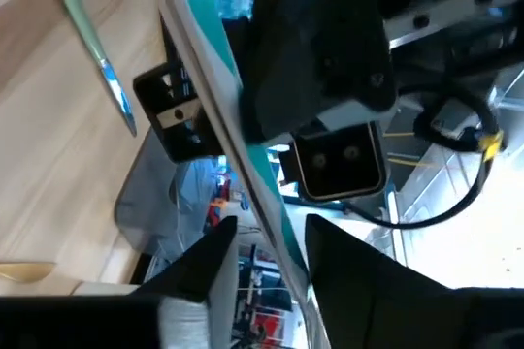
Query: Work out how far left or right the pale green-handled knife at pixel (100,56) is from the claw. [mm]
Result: Left: 145 mm
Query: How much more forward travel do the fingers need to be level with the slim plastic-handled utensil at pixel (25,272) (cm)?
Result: 10.0 cm
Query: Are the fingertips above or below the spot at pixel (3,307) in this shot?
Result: Above
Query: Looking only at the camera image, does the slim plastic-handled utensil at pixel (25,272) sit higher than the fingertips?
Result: No
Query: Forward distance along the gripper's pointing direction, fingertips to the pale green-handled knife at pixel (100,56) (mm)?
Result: 214 mm
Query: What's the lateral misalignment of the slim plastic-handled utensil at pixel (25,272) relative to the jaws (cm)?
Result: Left: 17.8 cm
